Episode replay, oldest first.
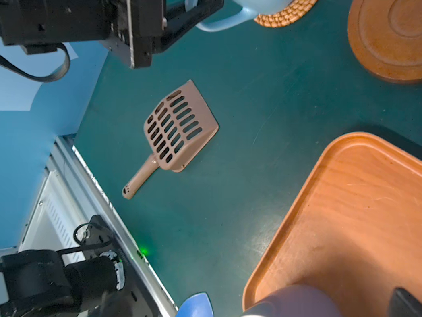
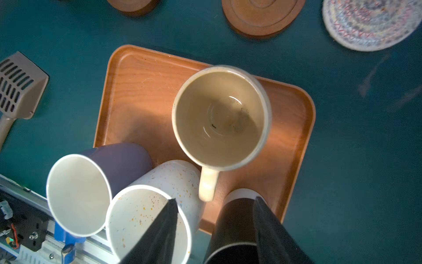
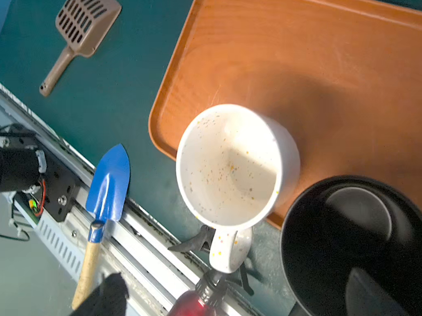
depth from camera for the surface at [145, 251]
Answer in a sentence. In this image, the depth of the surface at [145, 251] is roughly 37.4 centimeters.
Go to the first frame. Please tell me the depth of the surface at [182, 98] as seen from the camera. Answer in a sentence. The distance between the lens and the surface at [182, 98] is 37.1 centimeters.
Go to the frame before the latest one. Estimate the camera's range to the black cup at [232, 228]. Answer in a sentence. Relative to the camera, the black cup at [232, 228] sits at a depth of 13.3 centimeters.
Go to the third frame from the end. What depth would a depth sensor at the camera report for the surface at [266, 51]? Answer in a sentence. Seen from the camera, the surface at [266, 51] lies at a depth of 30.5 centimeters.
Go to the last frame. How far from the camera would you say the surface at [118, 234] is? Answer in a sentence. As far as I can tell, the surface at [118, 234] is 39.6 centimeters from the camera.
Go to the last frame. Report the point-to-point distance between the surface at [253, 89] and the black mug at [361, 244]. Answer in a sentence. The black mug at [361, 244] lies at a distance from the surface at [253, 89] of about 17.7 centimeters.
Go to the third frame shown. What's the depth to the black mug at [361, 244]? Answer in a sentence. The distance between the lens and the black mug at [361, 244] is 24.4 centimeters.
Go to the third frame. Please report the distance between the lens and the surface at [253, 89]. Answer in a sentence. The surface at [253, 89] is at a depth of 30.3 centimeters.
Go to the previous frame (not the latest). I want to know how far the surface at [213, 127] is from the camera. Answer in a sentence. The surface at [213, 127] appears at a camera distance of 22.0 centimeters.
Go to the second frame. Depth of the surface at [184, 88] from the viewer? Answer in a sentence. As far as I can tell, the surface at [184, 88] is 13.3 centimeters from the camera.
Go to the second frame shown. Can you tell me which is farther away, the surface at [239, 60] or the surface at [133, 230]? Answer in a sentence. Between the surface at [239, 60] and the surface at [133, 230], the object deeper in the scene is the surface at [239, 60].
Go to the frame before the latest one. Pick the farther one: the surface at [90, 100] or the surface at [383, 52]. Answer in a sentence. Seen from the camera, of the surface at [90, 100] and the surface at [383, 52] the further one is the surface at [90, 100].
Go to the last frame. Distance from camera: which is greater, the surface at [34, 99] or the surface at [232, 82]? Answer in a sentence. Ranking the surface at [34, 99] and the surface at [232, 82] by depth, the farther comes out as the surface at [34, 99].
